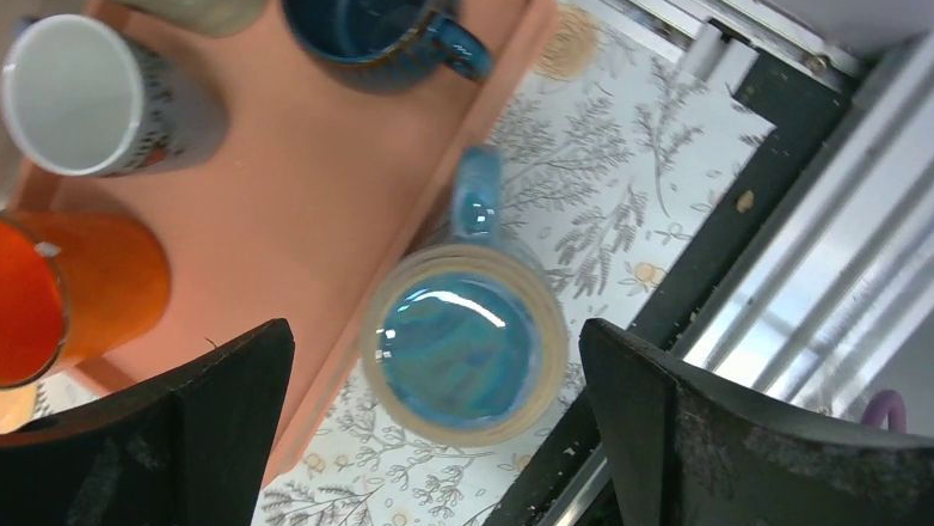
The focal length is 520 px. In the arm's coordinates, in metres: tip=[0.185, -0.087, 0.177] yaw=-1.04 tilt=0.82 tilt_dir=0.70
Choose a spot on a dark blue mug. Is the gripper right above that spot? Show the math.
Dark blue mug: pixel (369, 17)
Where the gripper would land: (461, 305)
Offset right in the image ≈ -0.064 m
Offset up in the image ≈ 0.149 m
Image right, in the arm's axes = (cos(yaw), sin(yaw)) = (cos(-1.04), sin(-1.04)) = (0.506, -0.862)
Image up, in the arm's axes = (-sin(yaw), cos(yaw)) = (0.862, 0.506)
Move = offset right × image right + offset up × image up = -0.064 × (0.506, -0.862) + 0.149 × (0.862, 0.506) = (0.096, 0.131) m
New position = tip + move = (0.185, -0.087) + (0.096, 0.131) = (0.281, 0.044) m
Distance to move = √(0.096² + 0.131²) = 0.162 m
Lined up (within 0.02 m)? 0.162 ≥ 0.02, so no
